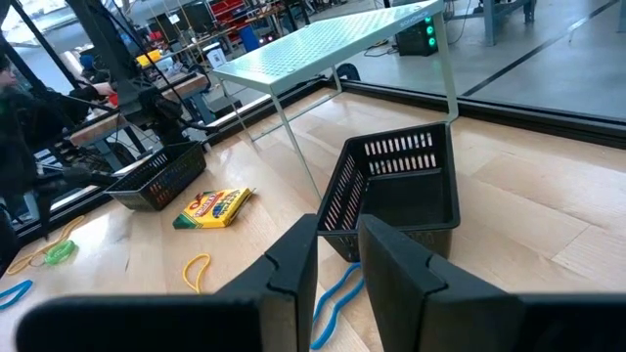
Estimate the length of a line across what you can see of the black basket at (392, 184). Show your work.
Real size ≈ 11.2 cm
Opposite edges: (325, 196), (456, 189)
Apparent size = √((456 − 325)² + (196 − 189)²) = 131 px
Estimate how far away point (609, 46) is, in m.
2.173
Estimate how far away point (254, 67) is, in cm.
40.2
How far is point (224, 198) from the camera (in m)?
0.454
